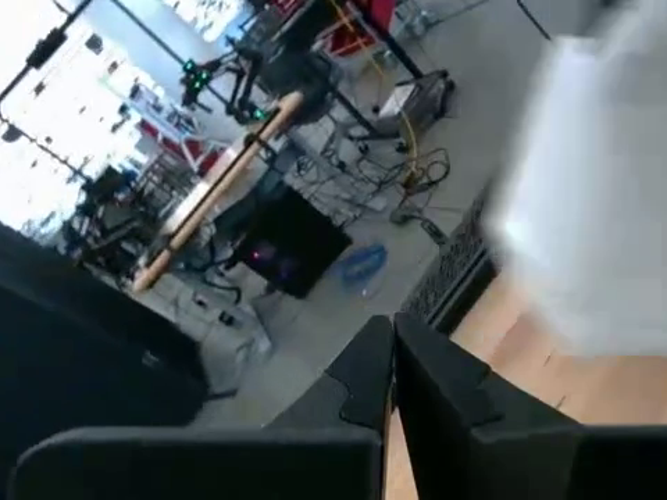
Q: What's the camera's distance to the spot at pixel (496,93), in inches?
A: Approximately 93.5in.
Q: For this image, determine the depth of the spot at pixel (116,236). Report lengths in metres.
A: Approximately 2.545m.
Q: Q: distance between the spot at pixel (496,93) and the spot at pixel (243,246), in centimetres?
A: Approximately 158.1cm.
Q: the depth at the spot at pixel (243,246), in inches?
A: Approximately 95.6in.
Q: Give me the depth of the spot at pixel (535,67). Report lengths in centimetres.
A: Approximately 224.6cm.
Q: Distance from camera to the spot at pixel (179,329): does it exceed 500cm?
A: No.
